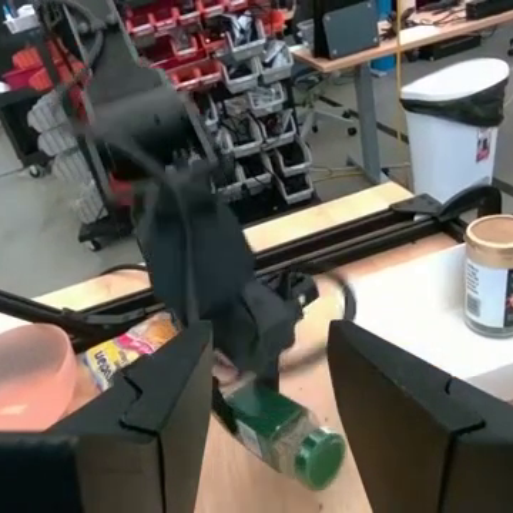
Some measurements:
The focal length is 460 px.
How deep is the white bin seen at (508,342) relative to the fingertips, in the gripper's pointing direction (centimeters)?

Roughly 30.2cm.

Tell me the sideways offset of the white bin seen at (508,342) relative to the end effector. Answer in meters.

Right 0.271m.

